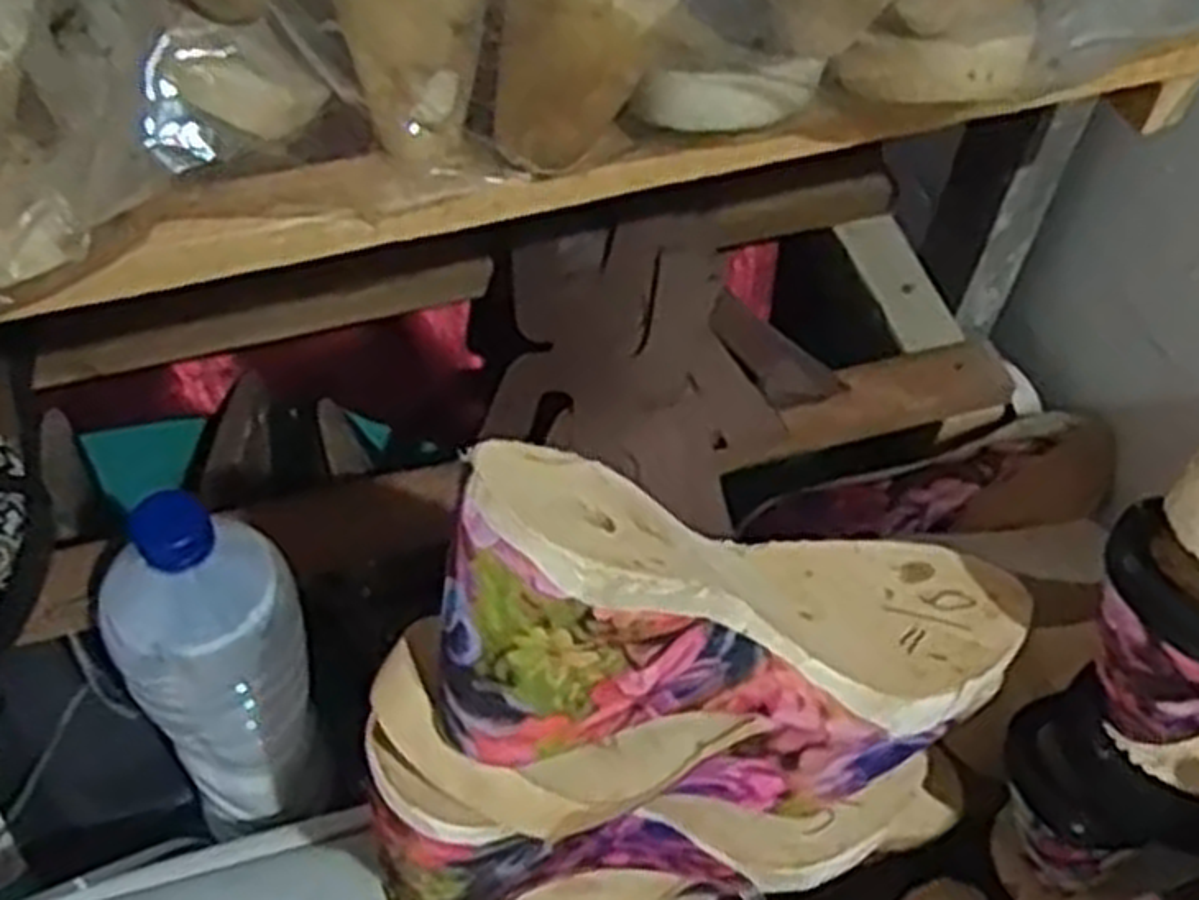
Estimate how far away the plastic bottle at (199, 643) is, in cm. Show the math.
Edge pixels: (146, 497), (306, 816)
True size ≈ 17.5 cm
Size in pixels = √((306 − 146)² + (816 − 497)²) = 357 px
Focal length ≈ 1270 px
Depth = focal length × true size / size in pixels = 1270 × 17.5 / 357 = 62.3 cm
